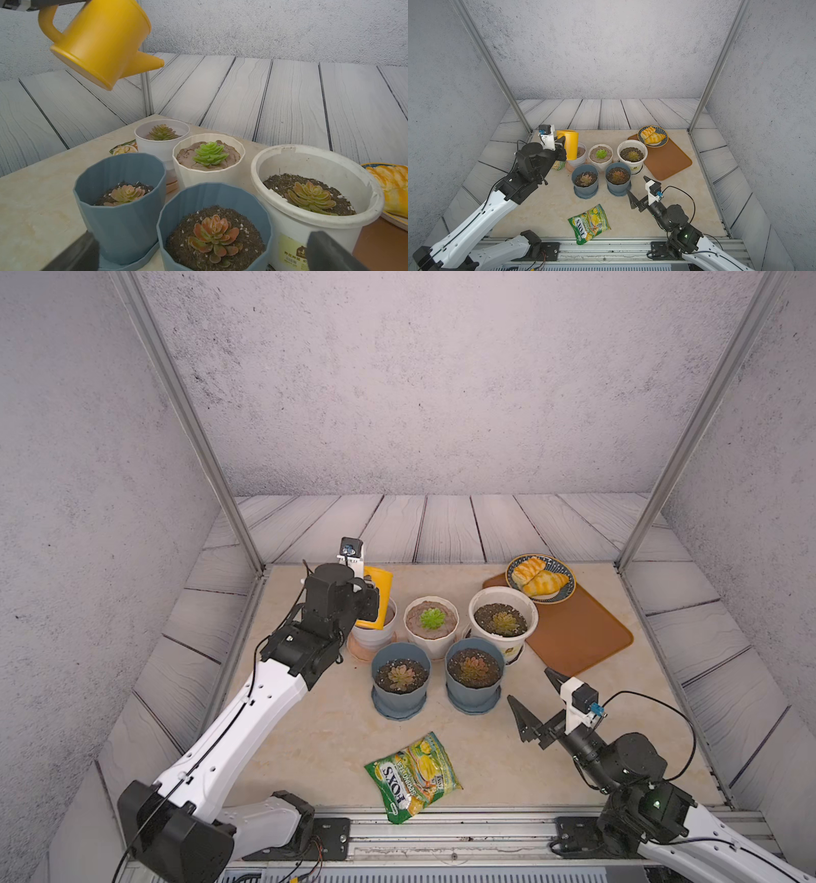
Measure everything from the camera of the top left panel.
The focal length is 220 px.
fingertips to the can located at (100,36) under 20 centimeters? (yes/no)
no
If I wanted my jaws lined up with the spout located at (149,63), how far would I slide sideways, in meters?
left: 0.097 meters
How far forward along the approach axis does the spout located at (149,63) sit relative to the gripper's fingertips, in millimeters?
~299 millimeters
